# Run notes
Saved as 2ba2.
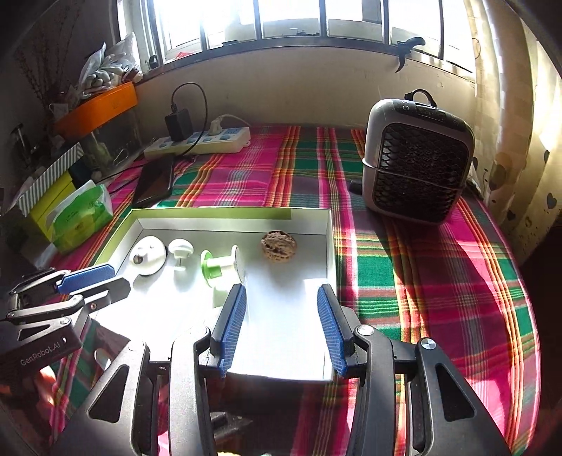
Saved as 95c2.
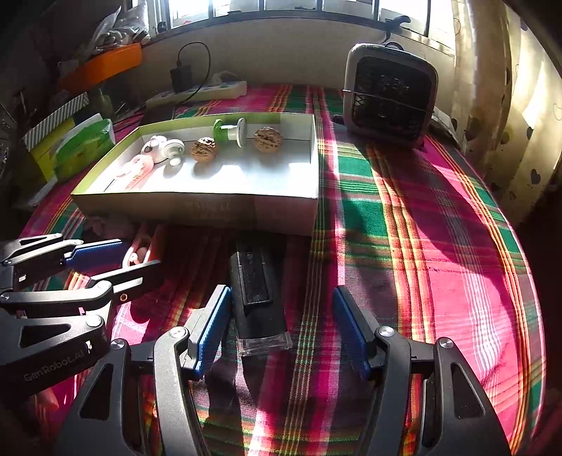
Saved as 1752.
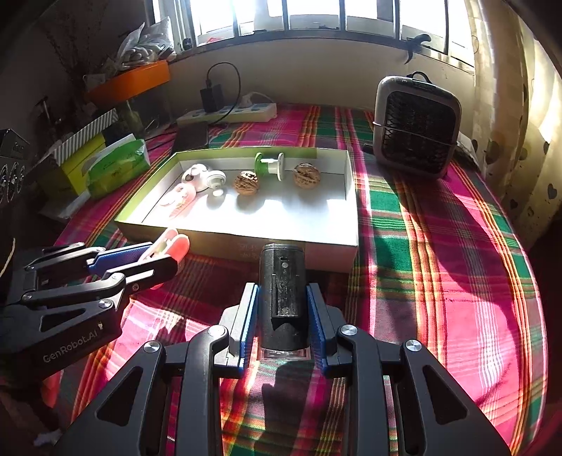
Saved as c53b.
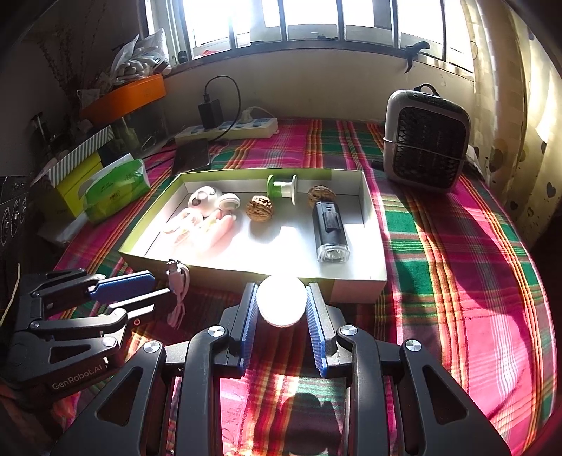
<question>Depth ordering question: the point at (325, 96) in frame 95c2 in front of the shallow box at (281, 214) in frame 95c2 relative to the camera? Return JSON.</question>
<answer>{"value": false}</answer>
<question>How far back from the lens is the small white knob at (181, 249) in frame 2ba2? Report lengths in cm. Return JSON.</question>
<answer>{"value_cm": 19.8}</answer>
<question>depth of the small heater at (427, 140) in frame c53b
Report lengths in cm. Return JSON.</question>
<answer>{"value_cm": 20.1}</answer>
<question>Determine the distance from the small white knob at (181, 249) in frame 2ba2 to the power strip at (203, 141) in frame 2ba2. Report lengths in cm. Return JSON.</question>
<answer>{"value_cm": 27.1}</answer>
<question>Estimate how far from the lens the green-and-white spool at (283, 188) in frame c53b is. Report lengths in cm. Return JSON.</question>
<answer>{"value_cm": 23.5}</answer>
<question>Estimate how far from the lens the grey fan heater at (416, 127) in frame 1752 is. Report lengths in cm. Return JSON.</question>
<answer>{"value_cm": 20.5}</answer>
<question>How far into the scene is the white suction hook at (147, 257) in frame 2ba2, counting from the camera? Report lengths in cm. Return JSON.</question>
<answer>{"value_cm": 19.6}</answer>
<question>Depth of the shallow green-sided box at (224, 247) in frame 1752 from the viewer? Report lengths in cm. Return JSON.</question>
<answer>{"value_cm": 17.1}</answer>
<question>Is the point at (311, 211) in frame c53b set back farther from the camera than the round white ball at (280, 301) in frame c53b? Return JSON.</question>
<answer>{"value": true}</answer>
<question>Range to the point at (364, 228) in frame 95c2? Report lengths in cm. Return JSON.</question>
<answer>{"value_cm": 15.6}</answer>
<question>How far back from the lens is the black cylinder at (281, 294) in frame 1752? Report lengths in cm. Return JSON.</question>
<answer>{"value_cm": 10.7}</answer>
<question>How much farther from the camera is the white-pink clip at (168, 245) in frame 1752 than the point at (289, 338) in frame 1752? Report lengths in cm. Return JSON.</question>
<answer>{"value_cm": 4.6}</answer>
